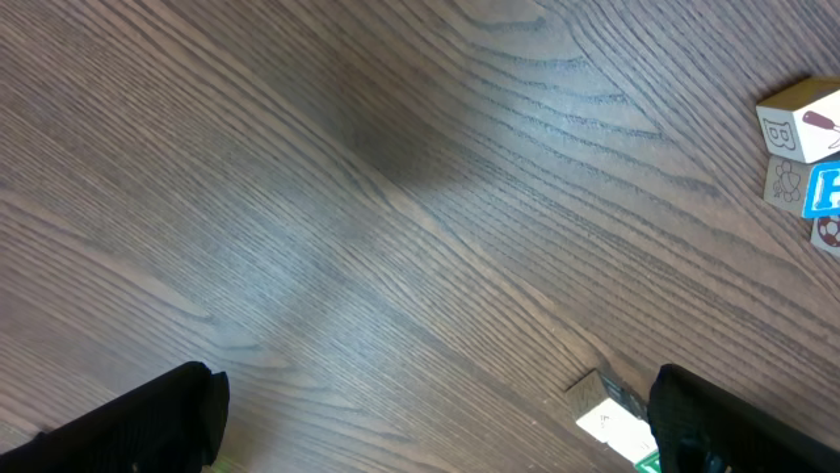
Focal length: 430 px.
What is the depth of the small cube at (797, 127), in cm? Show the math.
Real size ~ 4.0 cm
Edge pixels: (797, 84), (797, 160)
Size in the image = 160 - 84 = 76 px
Depth = focal length * real size / size in the image = 430 * 4.0 / 76 = 22.6 cm
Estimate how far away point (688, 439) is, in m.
0.08
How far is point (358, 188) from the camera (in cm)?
26.3
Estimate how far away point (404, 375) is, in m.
0.32
